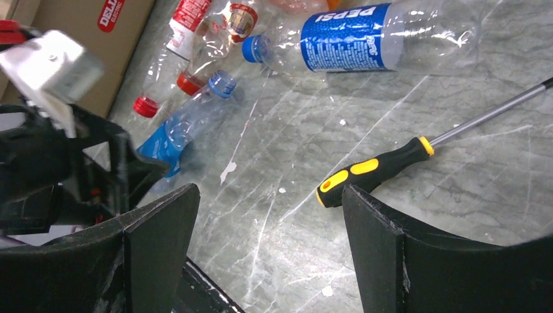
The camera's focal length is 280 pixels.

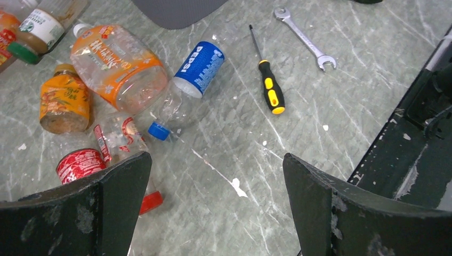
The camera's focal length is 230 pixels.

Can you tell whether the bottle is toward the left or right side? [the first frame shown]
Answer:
right
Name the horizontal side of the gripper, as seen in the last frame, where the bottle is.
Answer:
left
